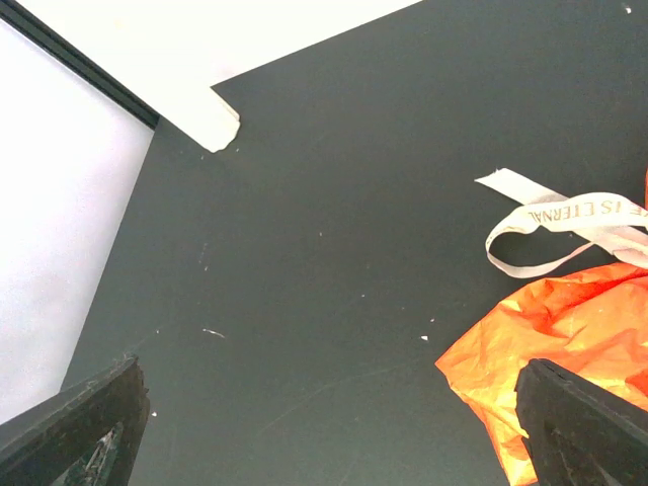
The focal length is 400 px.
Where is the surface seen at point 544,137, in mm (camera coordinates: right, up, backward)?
(218, 104, -382)

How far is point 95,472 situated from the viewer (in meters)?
0.080

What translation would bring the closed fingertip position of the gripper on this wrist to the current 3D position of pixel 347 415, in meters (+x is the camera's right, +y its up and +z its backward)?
(0.024, -0.129, -0.279)

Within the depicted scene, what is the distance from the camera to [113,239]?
799mm

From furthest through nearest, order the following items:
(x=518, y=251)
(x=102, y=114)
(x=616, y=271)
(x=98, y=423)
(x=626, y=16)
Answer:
(x=102, y=114) > (x=626, y=16) > (x=518, y=251) > (x=616, y=271) > (x=98, y=423)

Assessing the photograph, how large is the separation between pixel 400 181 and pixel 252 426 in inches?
12.37

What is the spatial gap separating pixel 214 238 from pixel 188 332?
13.9cm

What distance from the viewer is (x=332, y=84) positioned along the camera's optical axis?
0.583 m

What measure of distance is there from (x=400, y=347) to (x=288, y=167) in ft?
0.990

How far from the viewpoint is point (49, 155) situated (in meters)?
0.707

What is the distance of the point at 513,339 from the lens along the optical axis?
0.264m

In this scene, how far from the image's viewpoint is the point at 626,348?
0.745 ft

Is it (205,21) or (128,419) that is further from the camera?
(205,21)

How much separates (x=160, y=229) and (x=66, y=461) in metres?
0.644

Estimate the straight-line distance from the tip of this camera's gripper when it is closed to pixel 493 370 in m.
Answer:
0.212

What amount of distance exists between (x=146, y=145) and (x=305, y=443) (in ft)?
2.444

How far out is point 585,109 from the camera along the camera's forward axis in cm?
37.1

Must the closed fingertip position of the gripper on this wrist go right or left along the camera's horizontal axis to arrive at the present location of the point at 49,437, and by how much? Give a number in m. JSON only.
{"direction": "left", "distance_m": 0.046}

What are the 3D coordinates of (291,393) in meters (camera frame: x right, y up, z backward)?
(-0.030, -0.156, -0.415)

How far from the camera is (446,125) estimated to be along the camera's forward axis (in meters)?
0.449

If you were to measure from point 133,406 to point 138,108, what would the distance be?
2.935 ft

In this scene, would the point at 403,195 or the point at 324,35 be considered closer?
the point at 403,195

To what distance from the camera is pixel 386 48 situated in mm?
553

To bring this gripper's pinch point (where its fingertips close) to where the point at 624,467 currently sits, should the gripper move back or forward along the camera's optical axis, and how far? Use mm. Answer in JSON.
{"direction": "back", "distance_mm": 34}

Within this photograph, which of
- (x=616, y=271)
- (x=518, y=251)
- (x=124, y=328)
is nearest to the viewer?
(x=616, y=271)

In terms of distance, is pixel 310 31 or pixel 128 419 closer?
pixel 128 419

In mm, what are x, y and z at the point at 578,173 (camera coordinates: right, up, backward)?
(232, 63, -352)
